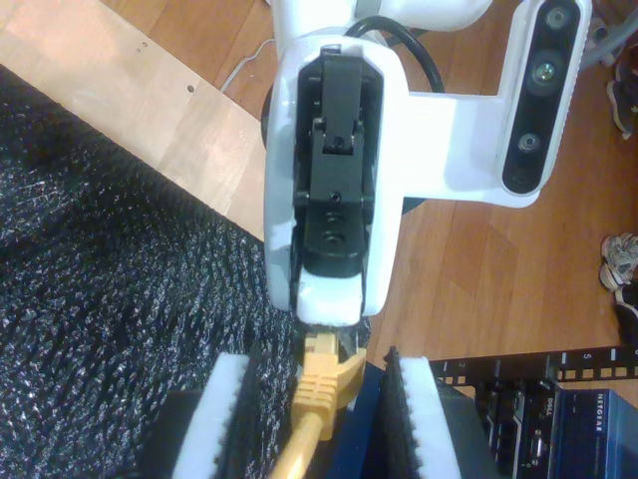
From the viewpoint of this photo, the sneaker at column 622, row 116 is 3362 millimeters away.
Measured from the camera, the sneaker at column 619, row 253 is 3025 millimeters away.
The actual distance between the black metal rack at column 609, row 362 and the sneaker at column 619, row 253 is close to 2795 millimeters.
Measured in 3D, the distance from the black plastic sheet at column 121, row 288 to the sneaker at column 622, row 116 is 3468 millimeters.
